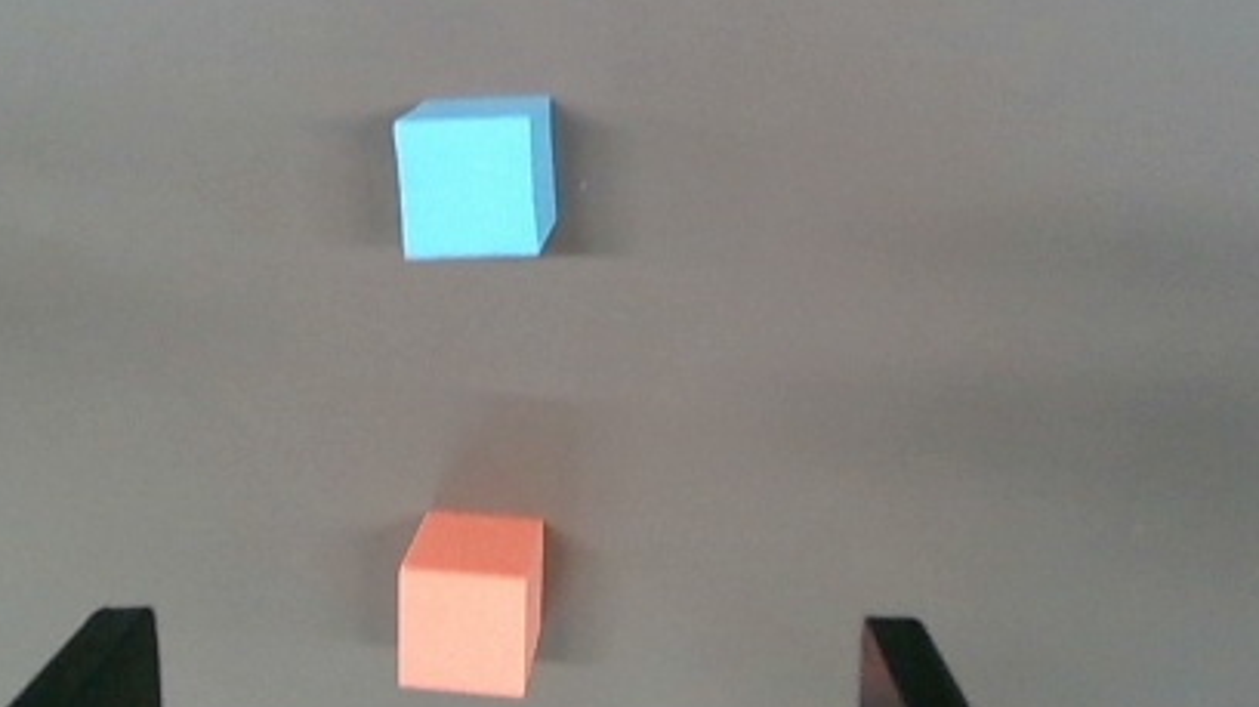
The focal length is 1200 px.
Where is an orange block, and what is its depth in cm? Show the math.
Pixel: (473, 572)
Edges: (461, 693), (476, 515)
Size in the image = √((476 − 461)² + (693 − 515)²) = 179 px
Physical size ≈ 8.4 cm
Depth = focal length × physical size / size in the image = 1200 × 8.4 / 179 = 56.3 cm
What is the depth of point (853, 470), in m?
0.587
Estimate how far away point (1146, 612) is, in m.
0.593
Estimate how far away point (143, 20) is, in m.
0.560
